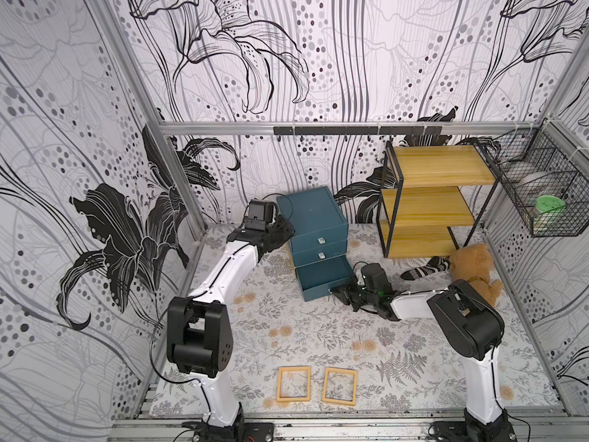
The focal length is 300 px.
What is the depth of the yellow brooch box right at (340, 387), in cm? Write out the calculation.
True size ~ 9.3 cm
Edges: (323, 387), (357, 387)
Size in the image = 357 - 323 = 34 px
Depth = focal length * true size / size in the image = 300 * 9.3 / 34 = 82.1 cm
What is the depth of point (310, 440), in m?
0.764
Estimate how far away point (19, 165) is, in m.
0.532
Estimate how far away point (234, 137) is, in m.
0.981
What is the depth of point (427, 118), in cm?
94.3
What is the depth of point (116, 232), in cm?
78.1
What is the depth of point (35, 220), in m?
0.562
